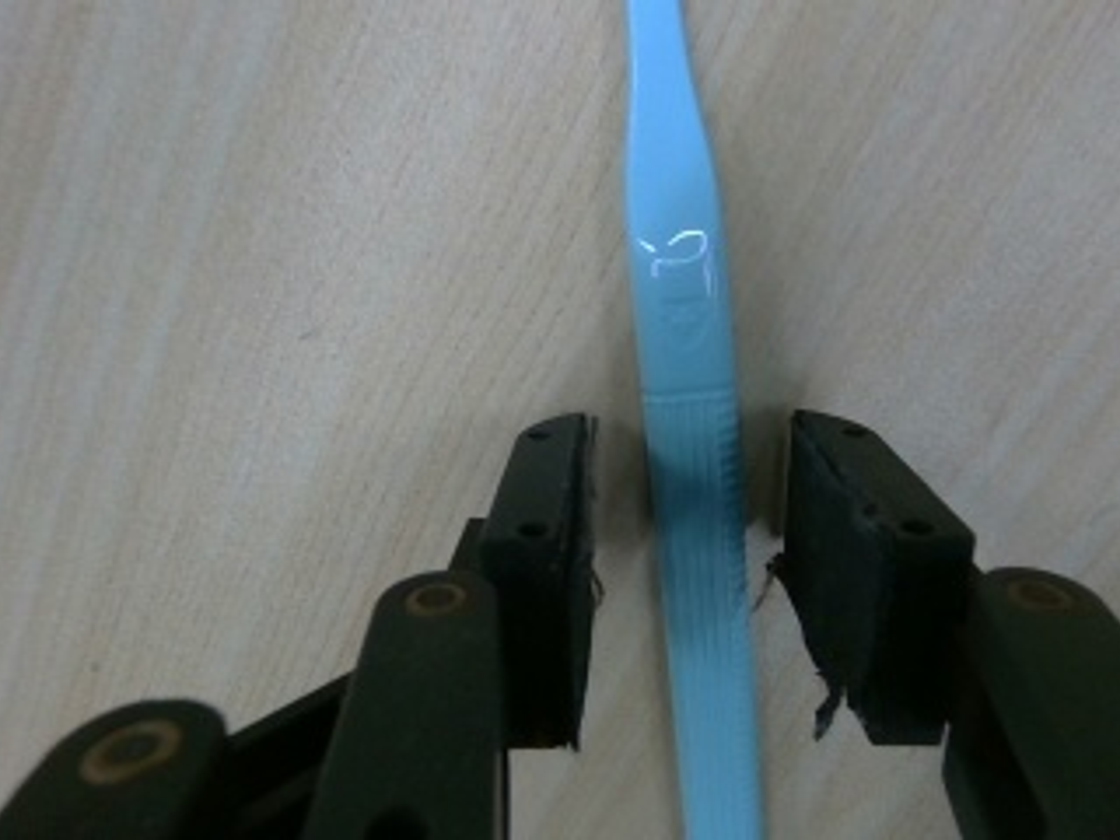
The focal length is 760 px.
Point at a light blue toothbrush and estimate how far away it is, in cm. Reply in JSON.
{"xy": [673, 222], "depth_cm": 9.5}
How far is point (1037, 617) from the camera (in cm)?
6.3
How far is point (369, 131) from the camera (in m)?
0.10
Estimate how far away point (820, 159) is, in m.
0.10
